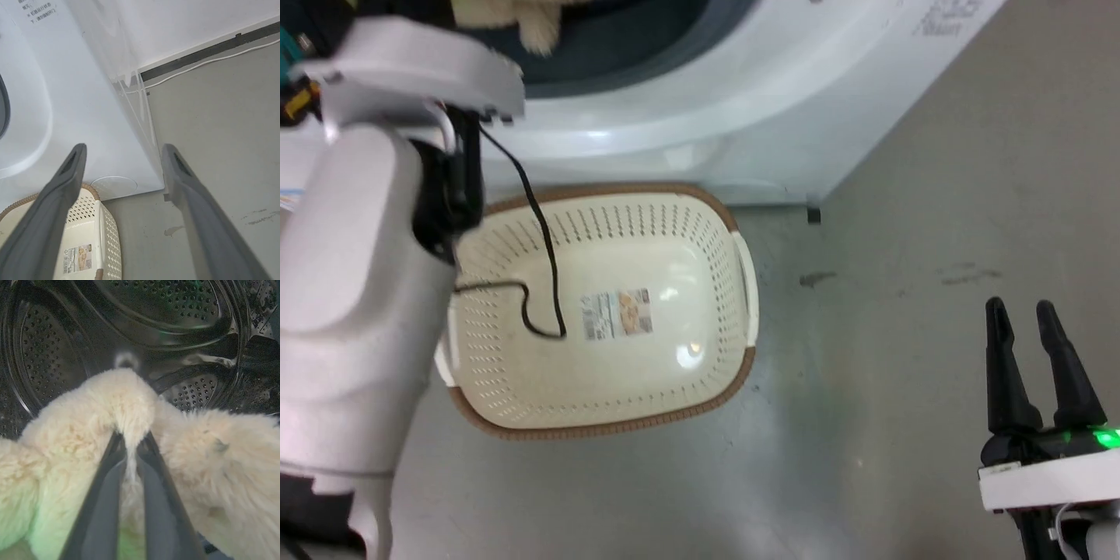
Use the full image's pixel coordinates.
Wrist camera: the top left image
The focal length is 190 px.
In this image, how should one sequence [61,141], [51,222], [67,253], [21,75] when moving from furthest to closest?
[67,253] → [61,141] → [21,75] → [51,222]

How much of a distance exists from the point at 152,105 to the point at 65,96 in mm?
519

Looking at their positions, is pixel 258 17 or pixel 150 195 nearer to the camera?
pixel 150 195

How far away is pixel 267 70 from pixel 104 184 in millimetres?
631

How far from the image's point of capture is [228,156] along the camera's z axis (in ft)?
1.703

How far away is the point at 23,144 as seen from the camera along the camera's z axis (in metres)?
0.341

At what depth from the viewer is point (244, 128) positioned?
1.813 ft

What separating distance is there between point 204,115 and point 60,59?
1.672ft

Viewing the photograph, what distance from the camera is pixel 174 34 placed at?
2.365 ft

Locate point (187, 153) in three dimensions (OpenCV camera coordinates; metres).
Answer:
(0.132, 0.039, 0.560)

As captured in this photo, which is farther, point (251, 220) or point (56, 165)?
point (251, 220)

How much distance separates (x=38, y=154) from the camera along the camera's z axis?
13.61 inches

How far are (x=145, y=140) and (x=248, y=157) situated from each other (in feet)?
0.929

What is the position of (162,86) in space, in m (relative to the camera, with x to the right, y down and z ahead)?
(0.090, -0.219, 0.792)

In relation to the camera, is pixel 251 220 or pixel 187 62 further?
pixel 187 62

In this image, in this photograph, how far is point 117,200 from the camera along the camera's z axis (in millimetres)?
526

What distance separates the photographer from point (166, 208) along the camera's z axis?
0.482m

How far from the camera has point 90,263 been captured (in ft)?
1.449

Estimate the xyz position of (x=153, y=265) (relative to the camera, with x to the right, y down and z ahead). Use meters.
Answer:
(0.028, 0.270, 0.414)

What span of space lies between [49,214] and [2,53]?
9.79 inches

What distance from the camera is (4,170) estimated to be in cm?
38.8

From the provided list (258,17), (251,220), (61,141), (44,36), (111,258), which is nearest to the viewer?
(44,36)

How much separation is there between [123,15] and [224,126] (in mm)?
501
